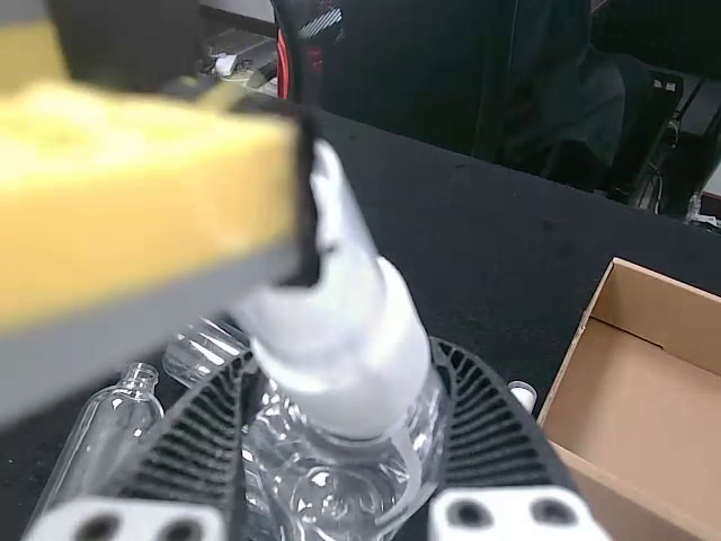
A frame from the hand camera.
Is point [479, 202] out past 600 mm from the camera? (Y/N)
N.
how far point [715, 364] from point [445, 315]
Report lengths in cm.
Best guess: 15.8 cm.
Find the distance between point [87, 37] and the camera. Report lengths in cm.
Estimated at 6.7 cm.
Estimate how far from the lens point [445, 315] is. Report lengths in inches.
Estimated at 13.0 in.
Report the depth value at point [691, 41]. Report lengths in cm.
Depth: 132.5 cm.
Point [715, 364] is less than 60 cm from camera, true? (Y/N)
Y.
